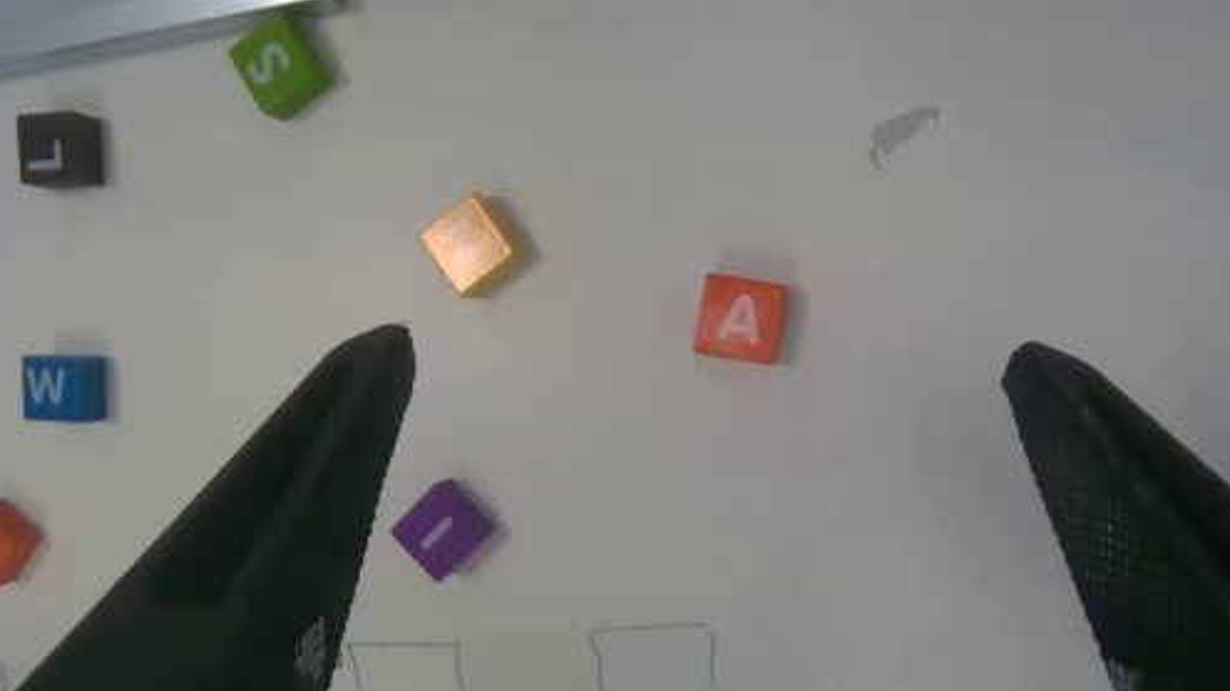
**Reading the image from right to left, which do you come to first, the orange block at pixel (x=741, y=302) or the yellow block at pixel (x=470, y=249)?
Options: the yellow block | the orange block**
the orange block

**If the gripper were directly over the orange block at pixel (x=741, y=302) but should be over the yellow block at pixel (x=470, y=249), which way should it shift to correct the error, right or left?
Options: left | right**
left

